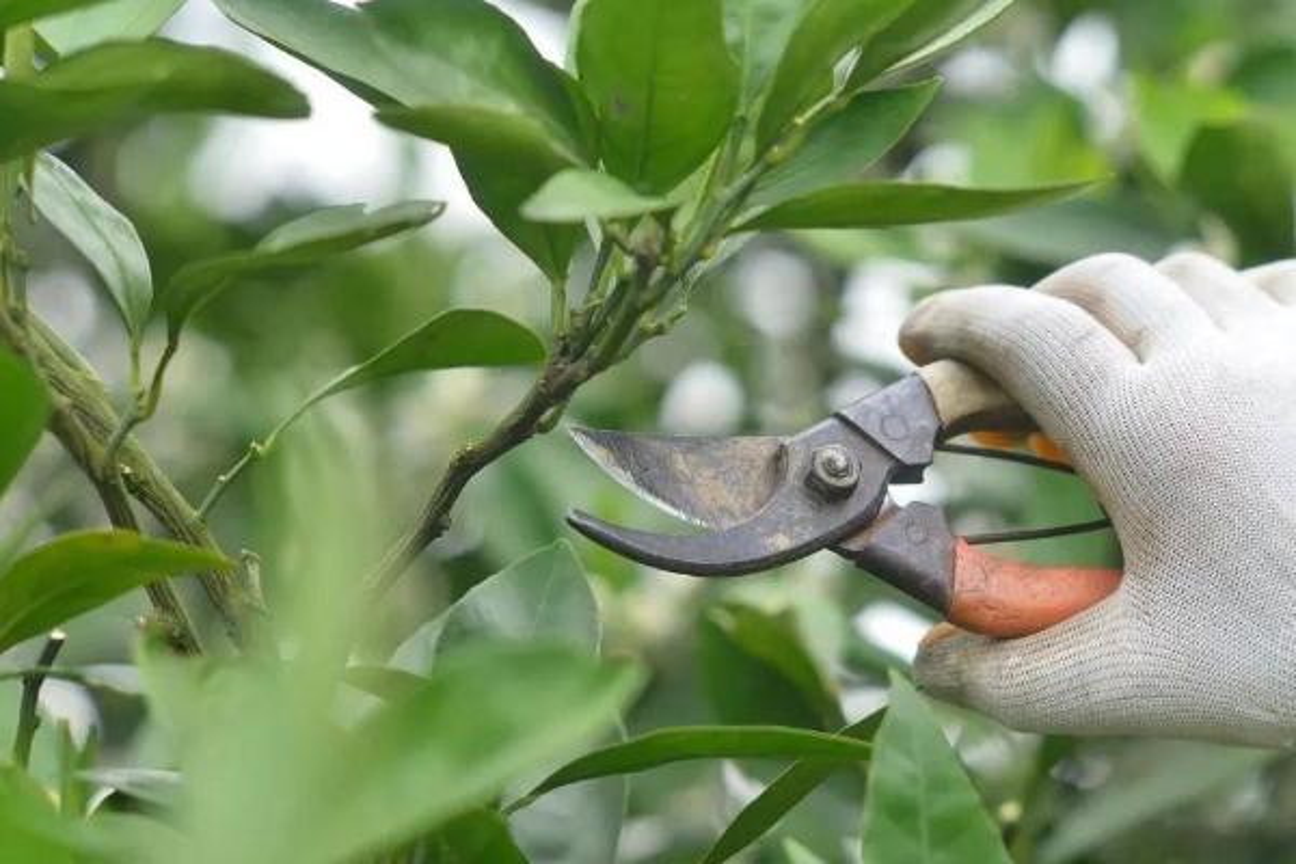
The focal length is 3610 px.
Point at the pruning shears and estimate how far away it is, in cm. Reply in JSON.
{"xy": [841, 504], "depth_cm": 93.0}
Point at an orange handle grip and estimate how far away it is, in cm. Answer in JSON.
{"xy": [1020, 592], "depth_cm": 95.5}
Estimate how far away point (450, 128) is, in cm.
78.6
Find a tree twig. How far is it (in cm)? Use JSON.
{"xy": [33, 700], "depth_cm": 87.1}
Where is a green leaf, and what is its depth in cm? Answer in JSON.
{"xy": [901, 206], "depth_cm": 83.8}
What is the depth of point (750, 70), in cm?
82.8
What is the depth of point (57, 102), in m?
0.76
